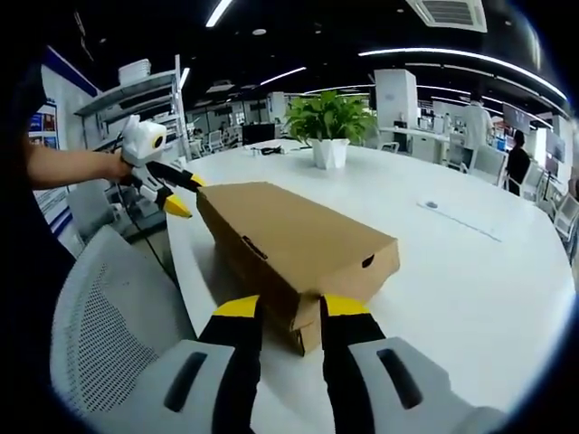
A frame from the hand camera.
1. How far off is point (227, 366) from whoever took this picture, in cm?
4.8
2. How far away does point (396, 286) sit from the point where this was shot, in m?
0.243
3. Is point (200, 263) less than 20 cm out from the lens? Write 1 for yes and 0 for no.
0
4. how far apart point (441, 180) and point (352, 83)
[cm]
641.1
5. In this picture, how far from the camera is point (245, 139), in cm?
293.2
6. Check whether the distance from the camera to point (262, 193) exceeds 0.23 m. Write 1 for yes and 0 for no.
1
